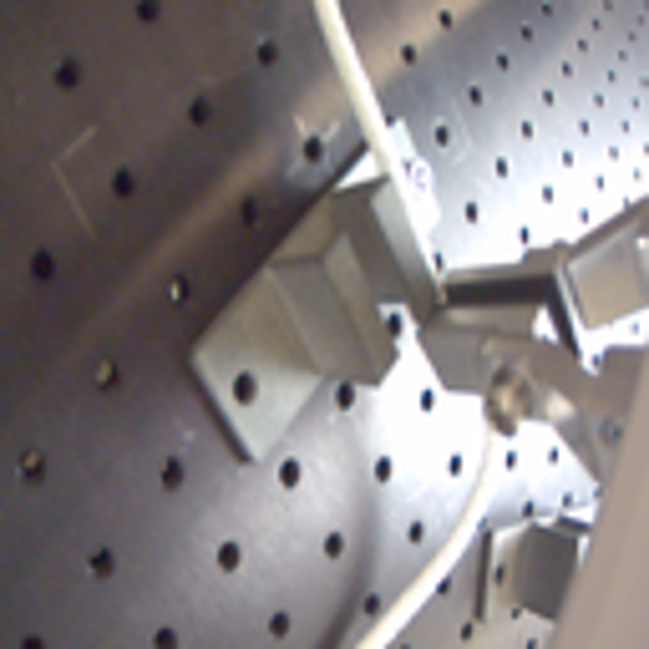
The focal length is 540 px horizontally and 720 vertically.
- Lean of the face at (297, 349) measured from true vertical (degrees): 89
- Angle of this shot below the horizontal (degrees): 55
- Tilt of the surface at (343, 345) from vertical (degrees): 3
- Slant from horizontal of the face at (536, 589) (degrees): 81
